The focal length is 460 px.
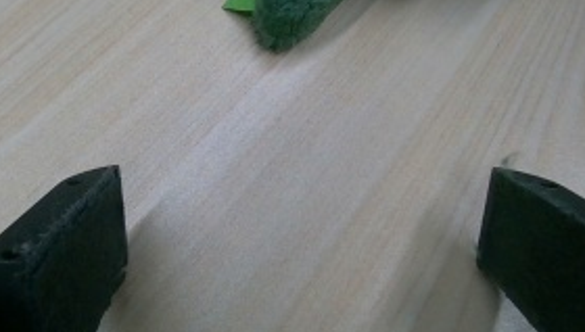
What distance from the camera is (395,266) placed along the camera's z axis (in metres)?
0.105

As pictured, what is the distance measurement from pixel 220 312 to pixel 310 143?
4.7 cm

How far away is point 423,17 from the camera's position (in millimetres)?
137

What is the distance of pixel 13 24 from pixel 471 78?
0.436ft

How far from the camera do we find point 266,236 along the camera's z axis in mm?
106

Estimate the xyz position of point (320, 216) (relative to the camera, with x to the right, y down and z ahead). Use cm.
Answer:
(0.7, 1.2, 10.9)

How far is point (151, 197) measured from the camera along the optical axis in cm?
10.8

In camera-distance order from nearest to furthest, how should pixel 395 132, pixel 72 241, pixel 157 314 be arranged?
pixel 72 241 < pixel 157 314 < pixel 395 132

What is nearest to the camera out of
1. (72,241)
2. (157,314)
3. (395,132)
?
(72,241)

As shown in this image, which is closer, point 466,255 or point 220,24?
point 466,255

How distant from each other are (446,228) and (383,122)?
0.102 ft

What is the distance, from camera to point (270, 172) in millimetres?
113

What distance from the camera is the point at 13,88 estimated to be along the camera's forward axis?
0.119 meters

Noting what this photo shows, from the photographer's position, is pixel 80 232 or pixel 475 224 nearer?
pixel 80 232

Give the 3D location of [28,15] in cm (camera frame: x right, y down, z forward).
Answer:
(-7.9, -4.5, 12.9)

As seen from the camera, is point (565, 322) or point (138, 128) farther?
point (138, 128)

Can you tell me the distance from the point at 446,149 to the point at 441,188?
0.037 ft

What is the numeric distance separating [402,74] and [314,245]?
0.181ft

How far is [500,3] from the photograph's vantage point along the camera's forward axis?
0.463ft

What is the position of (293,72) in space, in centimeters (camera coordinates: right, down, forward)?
(0.0, -2.6, 12.6)

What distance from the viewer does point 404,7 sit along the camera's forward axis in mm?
138

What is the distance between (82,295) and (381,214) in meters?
0.069

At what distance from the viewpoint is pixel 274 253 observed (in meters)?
0.105
